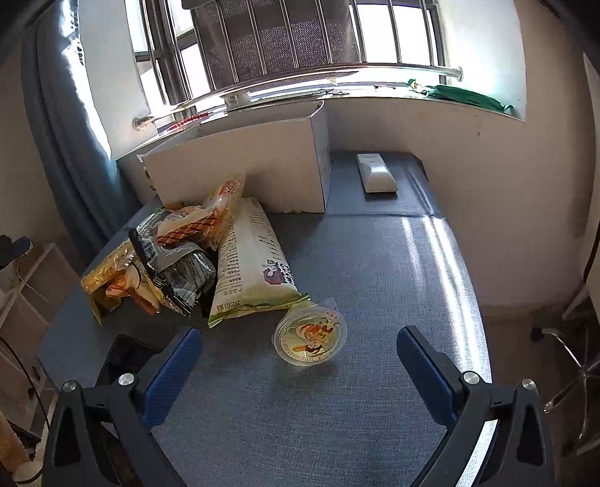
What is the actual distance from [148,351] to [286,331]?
0.412ft

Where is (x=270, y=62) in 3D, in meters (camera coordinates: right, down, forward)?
(-0.111, -0.711, 0.720)

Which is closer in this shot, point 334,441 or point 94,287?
point 334,441

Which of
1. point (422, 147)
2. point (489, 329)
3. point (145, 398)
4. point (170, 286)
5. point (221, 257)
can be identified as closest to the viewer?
point (145, 398)

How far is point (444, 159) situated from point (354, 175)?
24.7cm

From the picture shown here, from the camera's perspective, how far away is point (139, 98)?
2.230 feet

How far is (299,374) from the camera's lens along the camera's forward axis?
0.144m

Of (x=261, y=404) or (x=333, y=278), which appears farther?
(x=333, y=278)

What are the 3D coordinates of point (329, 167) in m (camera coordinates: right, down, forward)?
(0.046, -0.120, 0.357)

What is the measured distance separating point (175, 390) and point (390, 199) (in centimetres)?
30.3

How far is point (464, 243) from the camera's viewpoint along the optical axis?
21.10 inches

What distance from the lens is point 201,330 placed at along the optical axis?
18.2 centimetres

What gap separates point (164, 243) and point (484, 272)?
0.805 meters

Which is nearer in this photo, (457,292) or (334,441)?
(334,441)

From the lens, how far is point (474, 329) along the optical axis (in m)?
0.138

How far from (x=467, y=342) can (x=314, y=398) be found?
4.66 inches

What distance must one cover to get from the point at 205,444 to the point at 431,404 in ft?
0.466

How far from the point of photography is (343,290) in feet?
0.637

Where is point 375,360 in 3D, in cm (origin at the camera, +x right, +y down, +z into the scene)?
(5.2, 7.9, 14.2)

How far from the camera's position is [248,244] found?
0.198 meters

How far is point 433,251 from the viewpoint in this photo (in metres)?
0.209

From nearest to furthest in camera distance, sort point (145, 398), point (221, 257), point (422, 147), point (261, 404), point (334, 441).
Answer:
point (145, 398)
point (334, 441)
point (261, 404)
point (221, 257)
point (422, 147)

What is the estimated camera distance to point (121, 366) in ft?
0.471
